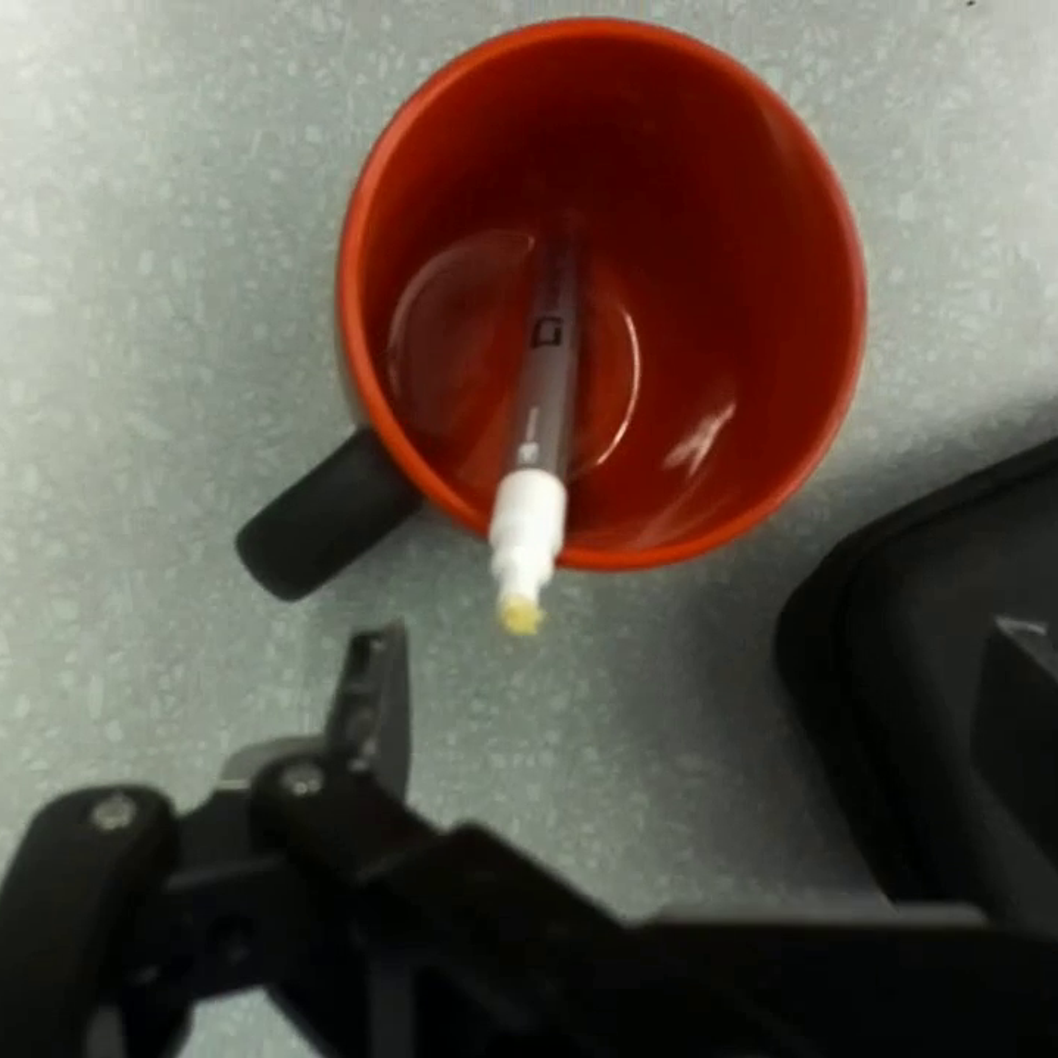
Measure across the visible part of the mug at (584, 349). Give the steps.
True size ≈ 8.5 cm
Edge pixels: (337, 268), (835, 433)
Size in the image = √((835 − 337)² + (433 − 268)²) = 525 px
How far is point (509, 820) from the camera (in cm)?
25.7
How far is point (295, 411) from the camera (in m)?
0.249
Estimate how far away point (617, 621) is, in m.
0.262
